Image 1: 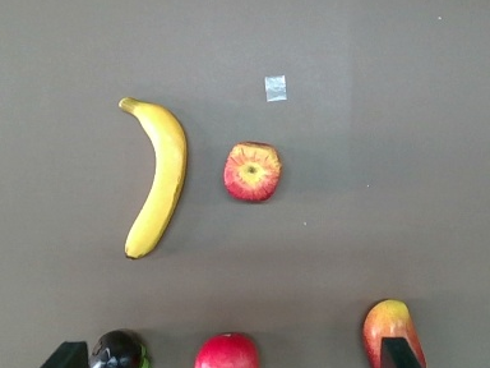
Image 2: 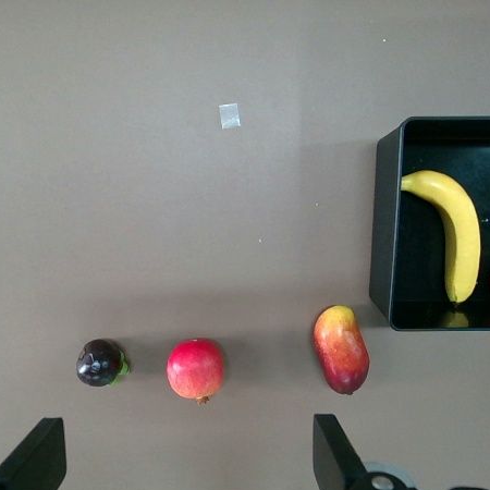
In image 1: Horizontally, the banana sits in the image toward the left.
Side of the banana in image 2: right.
